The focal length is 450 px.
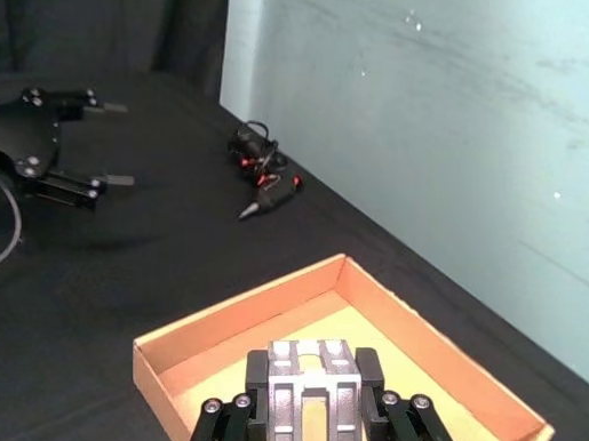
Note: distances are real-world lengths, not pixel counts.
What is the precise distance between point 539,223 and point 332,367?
24.61 inches

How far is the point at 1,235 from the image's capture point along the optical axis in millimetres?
379

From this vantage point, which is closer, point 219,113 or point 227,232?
point 227,232

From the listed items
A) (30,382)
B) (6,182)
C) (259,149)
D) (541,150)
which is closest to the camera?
(30,382)

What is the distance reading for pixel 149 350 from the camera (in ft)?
0.951

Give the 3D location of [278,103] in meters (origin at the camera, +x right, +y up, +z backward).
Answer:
(-0.038, 0.278, -1.060)

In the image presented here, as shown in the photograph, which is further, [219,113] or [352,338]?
[219,113]

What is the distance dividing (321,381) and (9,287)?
300 millimetres

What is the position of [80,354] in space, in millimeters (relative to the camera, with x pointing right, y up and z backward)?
(-149, -94, -309)

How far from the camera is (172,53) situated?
862 mm

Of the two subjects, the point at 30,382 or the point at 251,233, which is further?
the point at 251,233

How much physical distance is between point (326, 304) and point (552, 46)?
48.3cm

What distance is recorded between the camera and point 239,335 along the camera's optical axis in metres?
0.355

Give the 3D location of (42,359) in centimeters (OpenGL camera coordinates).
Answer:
(-17.0, -9.4, -29.9)

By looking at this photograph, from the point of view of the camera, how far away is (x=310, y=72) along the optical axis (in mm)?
957

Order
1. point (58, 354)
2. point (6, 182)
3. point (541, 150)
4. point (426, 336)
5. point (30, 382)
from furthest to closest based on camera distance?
point (541, 150) > point (6, 182) > point (426, 336) > point (58, 354) > point (30, 382)

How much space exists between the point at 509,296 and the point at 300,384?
0.681 meters

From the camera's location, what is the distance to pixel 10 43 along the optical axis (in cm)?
69.6

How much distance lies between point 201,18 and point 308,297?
711mm

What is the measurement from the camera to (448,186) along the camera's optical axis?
0.767 m

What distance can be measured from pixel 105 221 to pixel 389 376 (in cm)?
29.3

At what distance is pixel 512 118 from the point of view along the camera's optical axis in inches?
26.08

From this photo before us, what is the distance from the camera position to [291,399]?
0.144 meters
